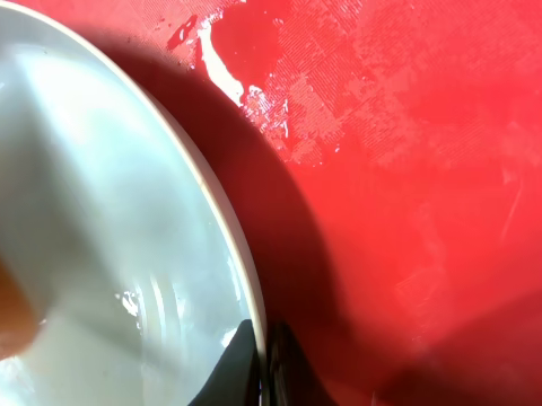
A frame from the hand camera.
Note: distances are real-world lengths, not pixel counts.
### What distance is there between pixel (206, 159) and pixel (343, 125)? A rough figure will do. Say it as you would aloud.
four centimetres

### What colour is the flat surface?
Bright red

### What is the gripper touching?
Its dark tips are at the rim of a pale, rounded dish.

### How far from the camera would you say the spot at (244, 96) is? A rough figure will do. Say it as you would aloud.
nine centimetres

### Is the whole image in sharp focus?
No, parts of it are blurry, including the orange object at the left edge.

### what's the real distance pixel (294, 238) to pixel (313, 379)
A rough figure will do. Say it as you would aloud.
four centimetres

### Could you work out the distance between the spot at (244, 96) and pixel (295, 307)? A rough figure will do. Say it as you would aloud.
five centimetres

